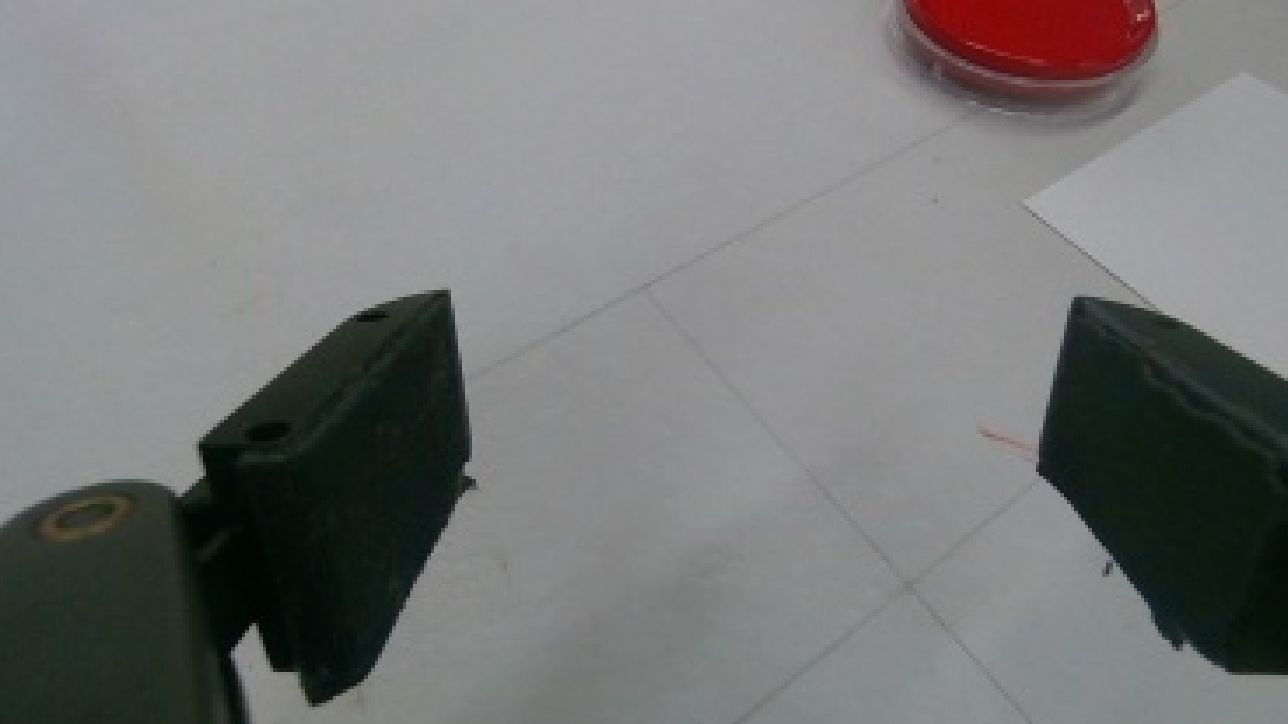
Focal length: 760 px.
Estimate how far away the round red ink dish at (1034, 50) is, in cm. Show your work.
Physical size ≈ 6.9 cm
Opposite edges: (908, 52), (1149, 52)
Size in pixels = 1149 - 908 = 241 px
Distance = focal length × physical size / size in pixels = 760 × 6.9 / 241 = 21.8 cm
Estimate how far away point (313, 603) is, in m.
0.07
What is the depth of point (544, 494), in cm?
15.4
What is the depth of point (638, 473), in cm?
15.8
